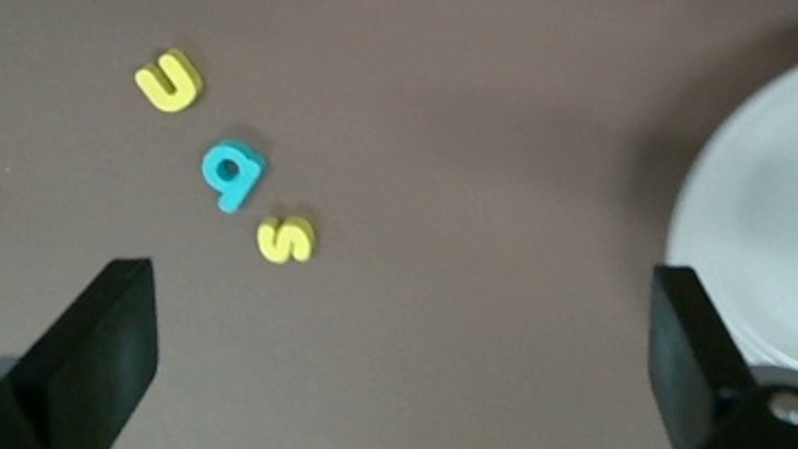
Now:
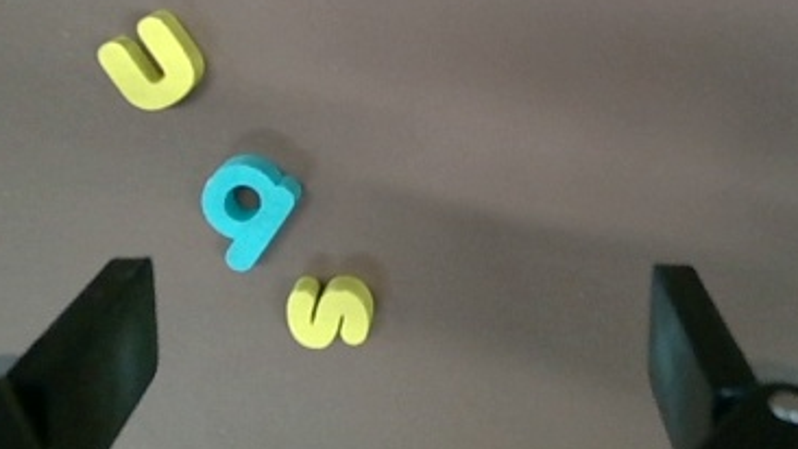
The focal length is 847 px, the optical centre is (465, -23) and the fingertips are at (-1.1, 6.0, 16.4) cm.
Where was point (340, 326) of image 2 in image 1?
[292, 249]
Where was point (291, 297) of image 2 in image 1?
[260, 230]
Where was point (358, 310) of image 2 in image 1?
[303, 238]
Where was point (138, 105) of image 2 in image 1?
[161, 108]
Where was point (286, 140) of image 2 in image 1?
[257, 129]
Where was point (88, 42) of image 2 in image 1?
[128, 69]
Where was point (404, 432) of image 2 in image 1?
[338, 317]
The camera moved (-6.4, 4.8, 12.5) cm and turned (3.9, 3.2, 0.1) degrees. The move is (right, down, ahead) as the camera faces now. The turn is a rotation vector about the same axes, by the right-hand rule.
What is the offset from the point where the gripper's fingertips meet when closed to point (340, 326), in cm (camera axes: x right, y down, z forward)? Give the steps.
Match in image 1: (292, 249)
Lens distortion: small
With the camera's turn undone = (292, 249) rotated by (-3.9, -3.2, -0.1) degrees = (238, 319)
Parallax in x = 238 - 340 = -102 px
Pixels from centre = 238 - 465 = -227 px
Depth = (focal length * move right - pixels from centre * move ahead) / parallax = (847 * (-6.4) - (-227) * 12.5) / (-102) = (-5420.8 - (-2837.5)) / (-102) = -2583.3 / (-102) = 25.3 cm
Right of the camera = (x - centre x) * depth / focal length = (340 - 465) * 25.3 / 847 = -3.7 cm
Down from the camera = (y - centre y) * depth / focal length = (326 - (-23)) * 25.3 / 847 = 10.4 cm
Offset = (right, down, depth) - fingertips = (-3.7, 10.4, 25.3) - (-1.1, 6.0, 16.4) = (-2.6, 4.4, 8.9) cm
Between the fingers? no
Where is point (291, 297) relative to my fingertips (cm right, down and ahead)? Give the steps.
Match in image 1: (260, 230)
Lens distortion: small
With the camera's turn undone = (260, 230) rotated by (-3.9, -3.2, -0.1) degrees = (204, 299)
Parallax in x = 204 - 291 = -87 px
Pixels from centre = 204 - 465 = -261 px
Depth = (focal length * move right - pixels from centre * move ahead) / parallax = (847 * (-6.4) - (-261) * 12.5) / (-87) = (-5420.8 - (-3262.5)) / (-87) = -2158.3 / (-87) = 24.8 cm
Right of the camera = (x - centre x) * depth / focal length = (291 - 465) * 24.8 / 847 = -5.1 cm
Down from the camera = (y - centre y) * depth / focal length = (297 - (-23)) * 24.8 / 847 = 9.4 cm
Offset = (right, down, depth) - fingertips = (-5.1, 9.4, 24.8) - (-1.1, 6.0, 16.4) = (-4.0, 3.4, 8.4) cm
Between the fingers? no
